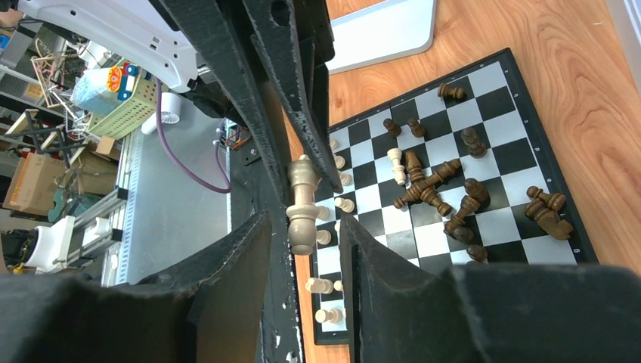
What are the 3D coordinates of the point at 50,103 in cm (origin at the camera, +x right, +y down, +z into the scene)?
(-268.1, -76.7, 322.4)

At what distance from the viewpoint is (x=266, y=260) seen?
5.19 inches

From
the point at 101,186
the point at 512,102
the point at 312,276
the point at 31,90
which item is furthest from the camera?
the point at 31,90

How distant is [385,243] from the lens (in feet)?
1.193

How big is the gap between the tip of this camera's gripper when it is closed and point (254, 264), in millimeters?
45

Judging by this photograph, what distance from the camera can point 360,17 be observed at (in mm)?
517

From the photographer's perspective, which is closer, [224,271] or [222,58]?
[224,271]

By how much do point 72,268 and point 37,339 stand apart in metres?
1.086

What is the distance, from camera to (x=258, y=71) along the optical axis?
135 millimetres

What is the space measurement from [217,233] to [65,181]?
2.882 metres

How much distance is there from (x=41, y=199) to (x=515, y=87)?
143.77 inches

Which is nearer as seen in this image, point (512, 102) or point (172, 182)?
point (512, 102)

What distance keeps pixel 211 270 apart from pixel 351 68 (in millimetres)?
464

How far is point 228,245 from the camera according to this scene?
0.100m

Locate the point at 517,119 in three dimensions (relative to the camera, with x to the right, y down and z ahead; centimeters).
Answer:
(19.9, -6.0, 32.1)

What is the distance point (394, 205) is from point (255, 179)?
0.872 ft

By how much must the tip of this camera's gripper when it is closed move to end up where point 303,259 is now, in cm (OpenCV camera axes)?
(-1.3, 9.1, 29.5)

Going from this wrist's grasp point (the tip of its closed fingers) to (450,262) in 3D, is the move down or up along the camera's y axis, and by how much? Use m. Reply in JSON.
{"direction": "down", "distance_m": 0.064}

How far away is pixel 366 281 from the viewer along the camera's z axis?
71 millimetres

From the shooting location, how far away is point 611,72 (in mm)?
300

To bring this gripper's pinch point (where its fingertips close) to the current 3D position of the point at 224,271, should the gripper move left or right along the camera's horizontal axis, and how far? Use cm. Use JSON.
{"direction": "left", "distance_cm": 1.7}

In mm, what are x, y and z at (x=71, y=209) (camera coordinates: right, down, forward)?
(-1864, 229, 2436)

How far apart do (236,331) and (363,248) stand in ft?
0.138

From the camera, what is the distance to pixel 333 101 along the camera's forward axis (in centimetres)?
50.0

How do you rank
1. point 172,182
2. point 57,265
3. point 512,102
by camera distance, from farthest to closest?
point 57,265 > point 172,182 > point 512,102

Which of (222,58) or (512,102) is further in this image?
(512,102)

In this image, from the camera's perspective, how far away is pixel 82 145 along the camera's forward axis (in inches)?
104.53
